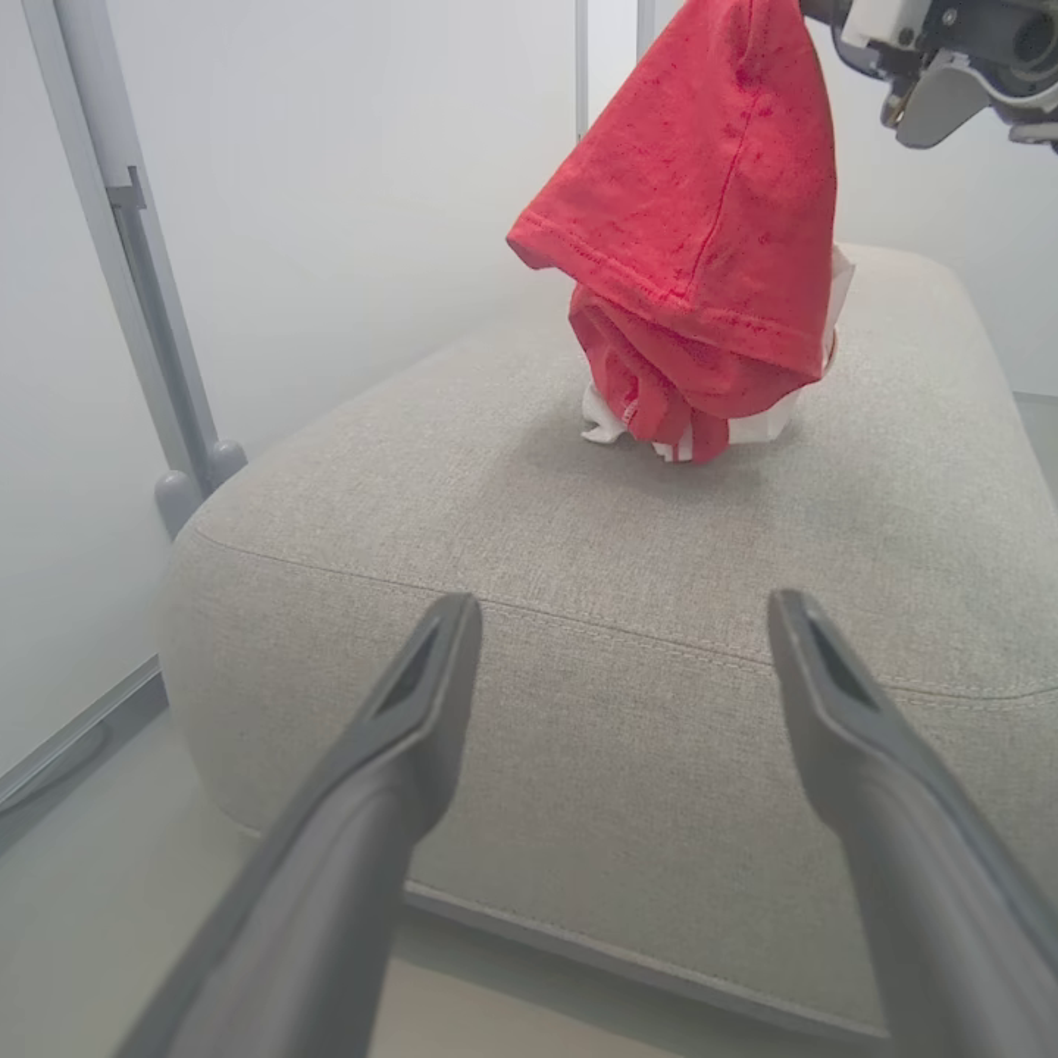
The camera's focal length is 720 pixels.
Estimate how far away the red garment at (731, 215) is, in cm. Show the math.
True span ~ 16.9 cm
Edges: (598, 389), (825, 94)
Span in pixels = sqrt((825 - 598)**2 + (389 - 94)**2) = 372 px
Depth = focal length * true span / span in pixels = 720 * 16.9 / 372 = 32.7 cm
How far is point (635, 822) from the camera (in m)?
0.36
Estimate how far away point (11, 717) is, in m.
0.58
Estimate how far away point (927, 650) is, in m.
0.33
